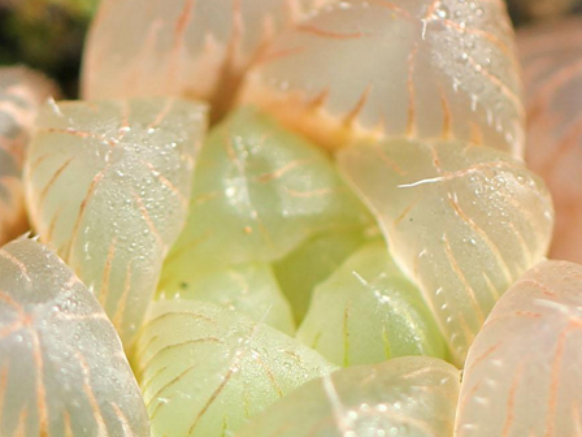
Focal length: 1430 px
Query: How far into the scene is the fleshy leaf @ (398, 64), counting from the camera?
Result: Its depth is about 0.059 m.
